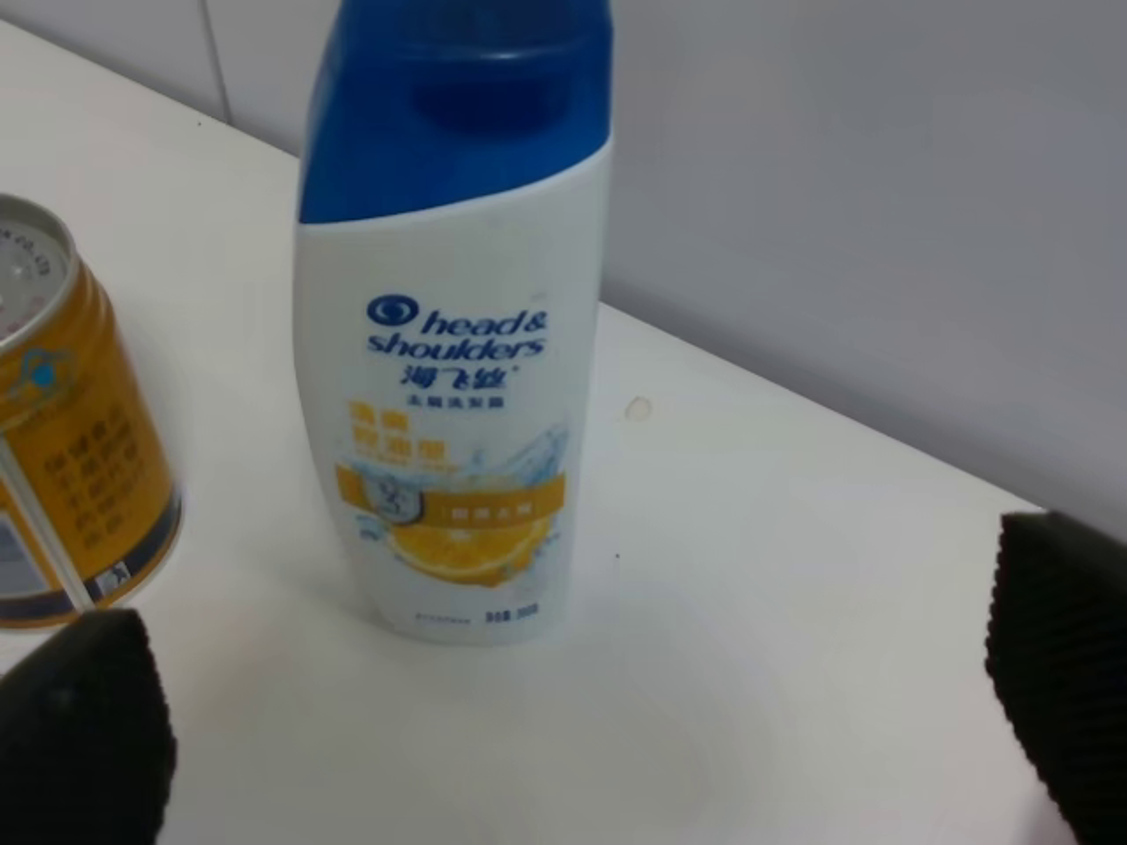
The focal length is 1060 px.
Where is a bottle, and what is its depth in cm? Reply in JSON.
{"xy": [455, 166], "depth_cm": 16.5}
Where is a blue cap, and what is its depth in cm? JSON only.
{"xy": [451, 101], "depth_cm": 15.8}
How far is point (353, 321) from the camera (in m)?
0.189
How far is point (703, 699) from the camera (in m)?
0.279
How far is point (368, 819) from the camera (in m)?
0.254
